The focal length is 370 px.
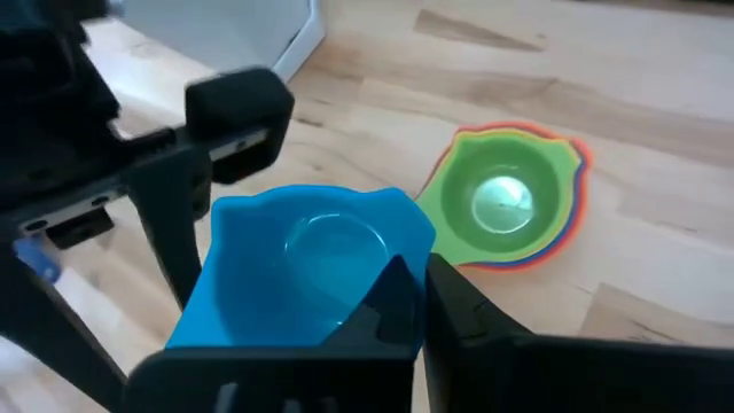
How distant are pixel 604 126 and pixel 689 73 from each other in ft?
0.180

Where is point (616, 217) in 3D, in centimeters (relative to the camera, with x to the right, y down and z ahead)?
(15.2, 0.5, 23.1)

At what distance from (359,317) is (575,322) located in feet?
0.703

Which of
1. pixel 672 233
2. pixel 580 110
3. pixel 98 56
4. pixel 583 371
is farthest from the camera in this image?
pixel 98 56

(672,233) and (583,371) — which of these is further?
(672,233)

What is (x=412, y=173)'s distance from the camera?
0.289 m

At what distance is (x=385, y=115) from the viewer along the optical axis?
0.305 m

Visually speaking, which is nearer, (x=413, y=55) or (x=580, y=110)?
(x=580, y=110)

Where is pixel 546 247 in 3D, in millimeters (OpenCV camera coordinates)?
(88, 19, 188)

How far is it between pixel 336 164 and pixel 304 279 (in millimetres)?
203

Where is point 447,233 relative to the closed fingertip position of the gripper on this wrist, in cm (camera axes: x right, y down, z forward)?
(3.0, -0.6, 9.2)

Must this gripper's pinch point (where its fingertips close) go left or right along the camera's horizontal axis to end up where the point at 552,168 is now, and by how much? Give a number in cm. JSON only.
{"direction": "right", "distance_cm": 7.9}

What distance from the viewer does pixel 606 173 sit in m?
0.237

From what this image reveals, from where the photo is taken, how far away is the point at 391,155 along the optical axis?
0.977 feet

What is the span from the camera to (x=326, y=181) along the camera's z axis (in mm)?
318

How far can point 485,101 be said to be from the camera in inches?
10.79

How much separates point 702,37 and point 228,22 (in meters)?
0.311

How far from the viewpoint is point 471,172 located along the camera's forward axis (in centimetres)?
20.9

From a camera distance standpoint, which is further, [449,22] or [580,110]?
[449,22]

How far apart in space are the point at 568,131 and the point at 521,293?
0.113 metres

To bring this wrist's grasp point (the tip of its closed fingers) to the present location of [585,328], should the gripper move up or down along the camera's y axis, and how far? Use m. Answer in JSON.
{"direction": "down", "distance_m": 0.055}

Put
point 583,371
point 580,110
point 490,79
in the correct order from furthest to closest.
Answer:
point 490,79, point 580,110, point 583,371

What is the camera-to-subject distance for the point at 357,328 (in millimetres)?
64

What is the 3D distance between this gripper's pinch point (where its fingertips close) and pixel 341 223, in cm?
2.8

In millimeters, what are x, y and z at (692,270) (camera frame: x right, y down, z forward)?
(184, 35, 213)

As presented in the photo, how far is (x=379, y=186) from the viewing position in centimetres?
29.8

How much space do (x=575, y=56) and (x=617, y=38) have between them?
2.7 cm
